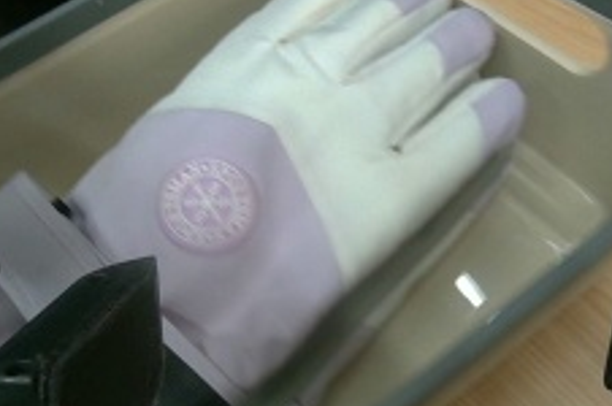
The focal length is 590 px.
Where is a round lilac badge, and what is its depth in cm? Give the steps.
Pixel: (209, 207)
Endpoints: (161, 204), (255, 204)
Size in the image = 255 − 161 = 94 px
Real size ≈ 2.8 cm
Distance from the camera = focal length × real size / size in the image = 590 × 2.8 / 94 = 17.6 cm
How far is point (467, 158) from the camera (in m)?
0.193
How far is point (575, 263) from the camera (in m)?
0.142
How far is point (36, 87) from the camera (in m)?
0.227
